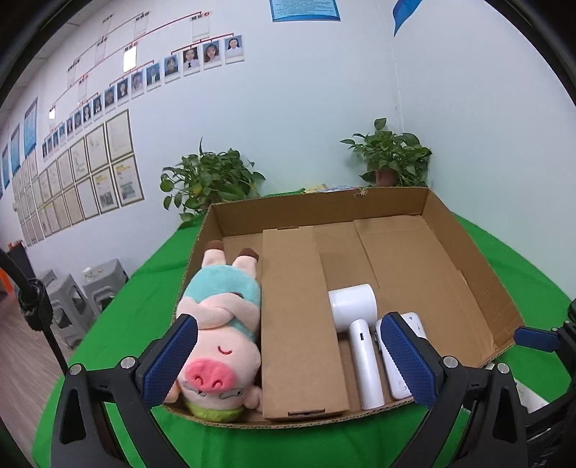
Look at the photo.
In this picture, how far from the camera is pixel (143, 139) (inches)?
I'd estimate 41.5 in.
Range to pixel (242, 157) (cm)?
Approximately 117.6 cm.
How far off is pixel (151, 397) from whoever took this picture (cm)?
It's about 6.1 cm away.
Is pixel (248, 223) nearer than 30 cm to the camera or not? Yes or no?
No.
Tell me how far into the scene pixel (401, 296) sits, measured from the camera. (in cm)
The depth is 33.2 cm.
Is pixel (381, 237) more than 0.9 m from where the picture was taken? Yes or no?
No.
